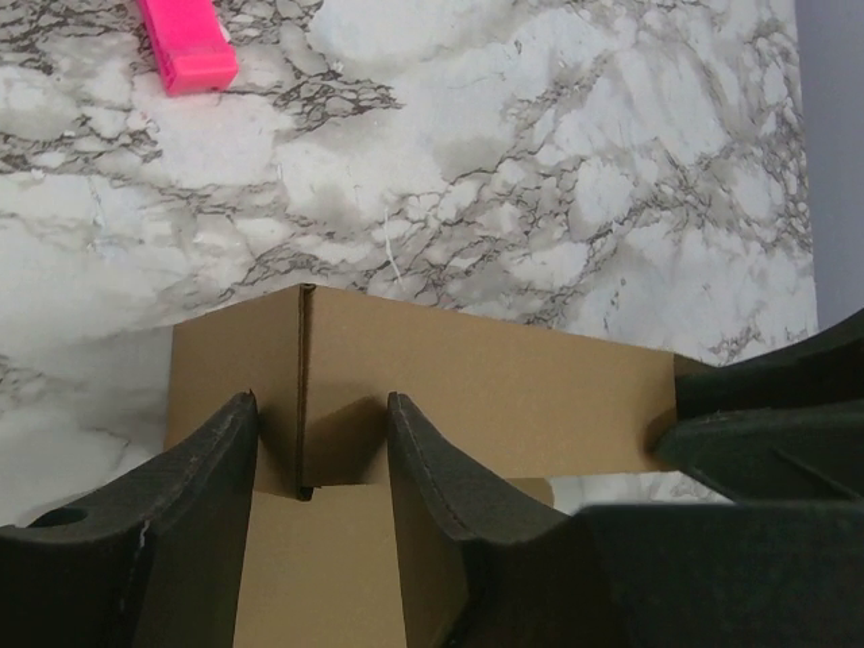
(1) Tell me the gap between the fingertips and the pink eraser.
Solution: Close to 13.5 cm.
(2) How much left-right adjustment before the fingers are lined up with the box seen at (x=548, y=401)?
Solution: Maybe 7.2 cm to the right.
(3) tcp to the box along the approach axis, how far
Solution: 2.2 cm ahead.
